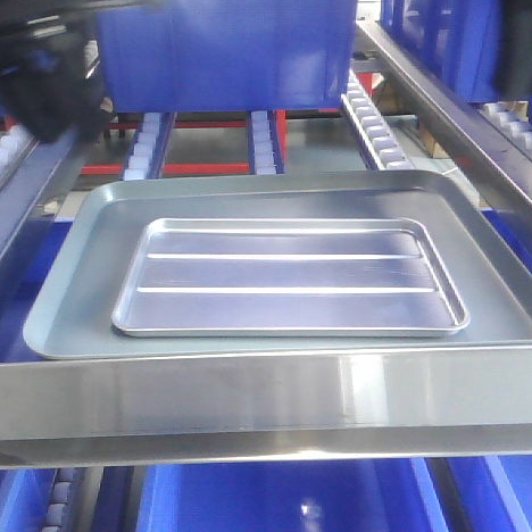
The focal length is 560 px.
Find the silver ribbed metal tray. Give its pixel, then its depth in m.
(182, 276), 0.433 m
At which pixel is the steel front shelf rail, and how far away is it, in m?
(382, 402), 0.354 m
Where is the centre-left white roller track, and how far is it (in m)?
(146, 156), 0.674 m
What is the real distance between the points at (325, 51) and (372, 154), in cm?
15.7
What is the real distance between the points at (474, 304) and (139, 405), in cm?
30.1
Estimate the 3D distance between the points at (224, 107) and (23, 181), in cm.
31.6
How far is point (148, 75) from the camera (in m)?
0.747
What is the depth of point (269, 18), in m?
0.709
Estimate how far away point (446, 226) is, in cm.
50.0
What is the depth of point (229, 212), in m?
0.533
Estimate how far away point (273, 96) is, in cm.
76.1
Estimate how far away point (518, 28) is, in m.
0.288
